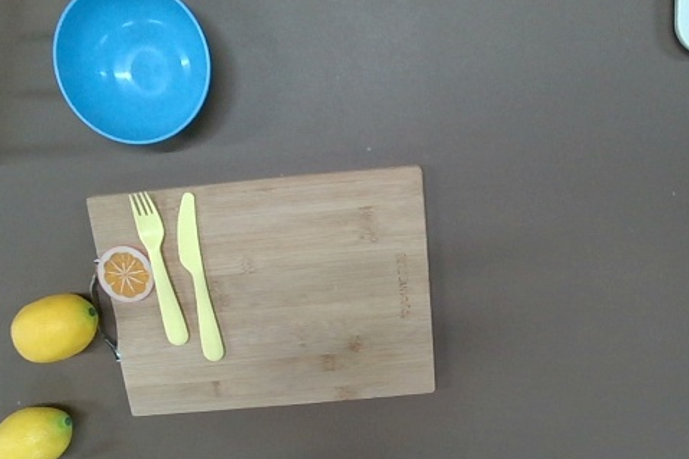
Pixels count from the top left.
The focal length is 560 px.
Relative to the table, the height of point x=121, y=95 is 0.7 in.
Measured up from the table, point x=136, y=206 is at 0.7 in.
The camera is 22.0 in above the table.
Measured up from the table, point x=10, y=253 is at 0.0 in.
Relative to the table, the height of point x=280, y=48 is 0.0 in.
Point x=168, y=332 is 0.7 in above the table.
